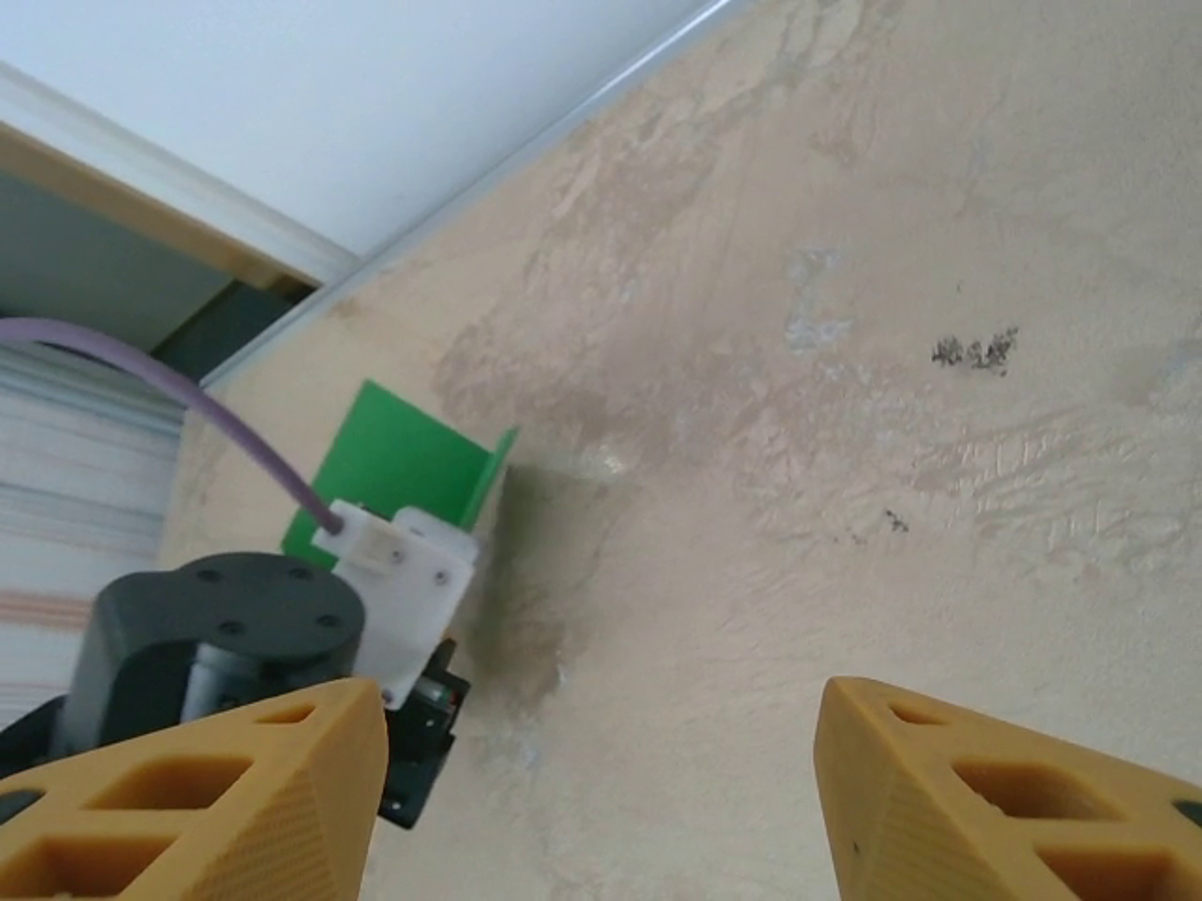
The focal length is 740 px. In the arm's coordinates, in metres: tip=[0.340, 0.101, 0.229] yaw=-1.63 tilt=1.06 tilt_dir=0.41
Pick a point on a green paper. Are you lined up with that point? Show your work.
Green paper: pixel (395, 458)
Spot straight below the gripper: (1011, 755)
Gap right in the picture ≈ -0.254 m
Gap up in the picture ≈ 0.149 m
Picture right, in the arm's axes = (cos(yaw), sin(yaw)) = (cos(-1.63), sin(-1.63)) = (-0.059, -0.998)
Picture up, in the arm's axes = (-sin(yaw), cos(yaw)) = (0.998, -0.059)
Move = gap right * picture right + gap up * picture up = -0.254 * (-0.059, -0.998) + 0.149 * (0.998, -0.059) = (0.164, 0.245) m
Goal = tip + move = (0.340, 0.101) + (0.164, 0.245) = (0.504, 0.346) m
Length of the move = sqrt(0.164^2 + 0.245^2) = 0.295 m
Lined up (within 0.02 m)? 0.295 >= 0.02, so no
